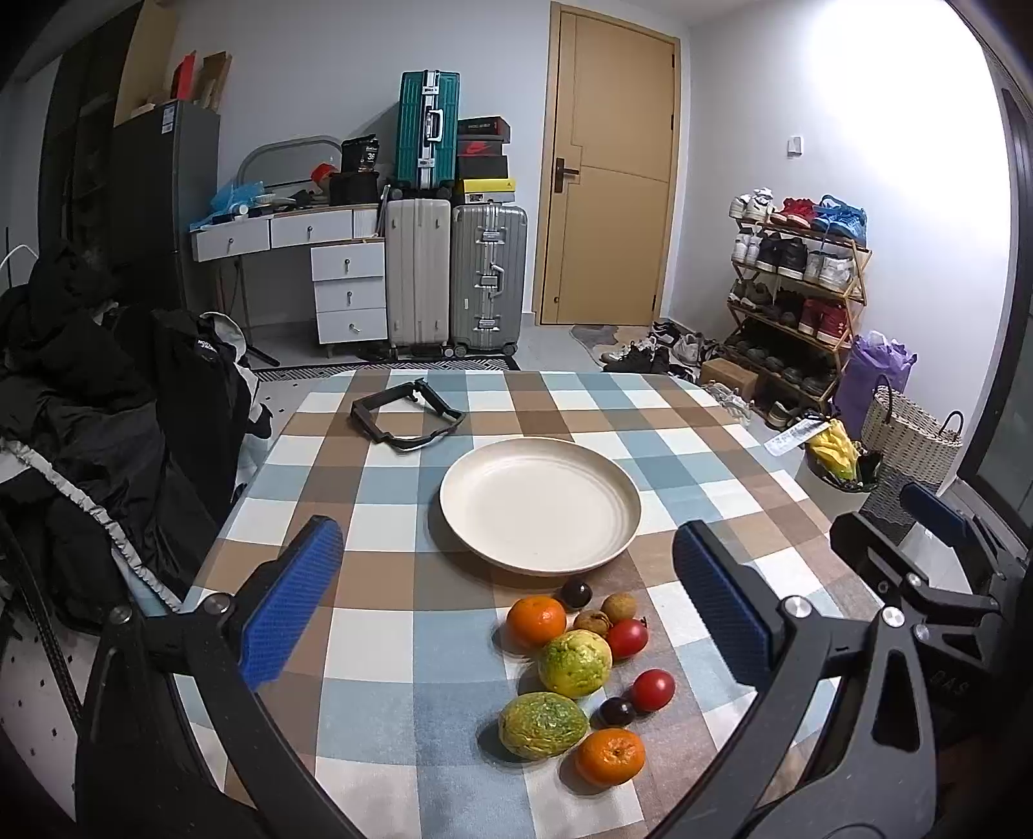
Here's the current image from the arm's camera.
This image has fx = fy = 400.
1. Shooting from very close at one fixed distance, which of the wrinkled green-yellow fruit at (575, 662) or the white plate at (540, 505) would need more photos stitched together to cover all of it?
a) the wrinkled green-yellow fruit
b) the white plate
b
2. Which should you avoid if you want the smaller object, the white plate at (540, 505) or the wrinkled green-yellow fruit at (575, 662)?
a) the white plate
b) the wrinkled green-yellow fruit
a
